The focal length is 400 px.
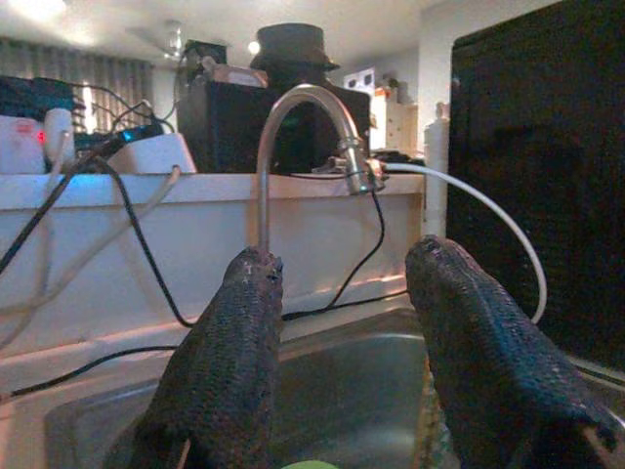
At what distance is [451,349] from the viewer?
0.244 feet

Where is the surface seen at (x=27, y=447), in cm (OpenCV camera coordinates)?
(-26.4, 18.8, 35.9)

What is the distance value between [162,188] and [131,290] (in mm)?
137

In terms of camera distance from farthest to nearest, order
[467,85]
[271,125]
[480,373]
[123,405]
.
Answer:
[467,85]
[271,125]
[123,405]
[480,373]

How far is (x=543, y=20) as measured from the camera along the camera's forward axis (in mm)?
508

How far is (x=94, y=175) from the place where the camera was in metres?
0.437

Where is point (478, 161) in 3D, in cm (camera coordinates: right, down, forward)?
(24.8, -12.1, 60.5)

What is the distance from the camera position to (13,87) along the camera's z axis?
0.432 metres

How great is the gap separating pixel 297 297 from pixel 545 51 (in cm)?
50.0

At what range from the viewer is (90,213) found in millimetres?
453

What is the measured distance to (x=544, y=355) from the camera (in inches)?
2.39

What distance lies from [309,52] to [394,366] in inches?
21.85

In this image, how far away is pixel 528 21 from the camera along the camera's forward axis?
52.3 centimetres

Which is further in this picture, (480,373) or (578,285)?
(578,285)

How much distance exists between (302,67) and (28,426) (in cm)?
63.0

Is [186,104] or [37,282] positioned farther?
[186,104]

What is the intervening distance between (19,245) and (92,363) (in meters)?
0.178

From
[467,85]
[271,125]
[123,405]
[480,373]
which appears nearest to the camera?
[480,373]

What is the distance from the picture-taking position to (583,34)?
47.4cm

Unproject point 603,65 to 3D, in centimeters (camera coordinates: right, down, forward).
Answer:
(33.9, -20.7, 46.2)

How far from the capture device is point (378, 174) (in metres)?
0.399

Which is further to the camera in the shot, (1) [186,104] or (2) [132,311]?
(1) [186,104]

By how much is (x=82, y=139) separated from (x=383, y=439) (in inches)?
23.23
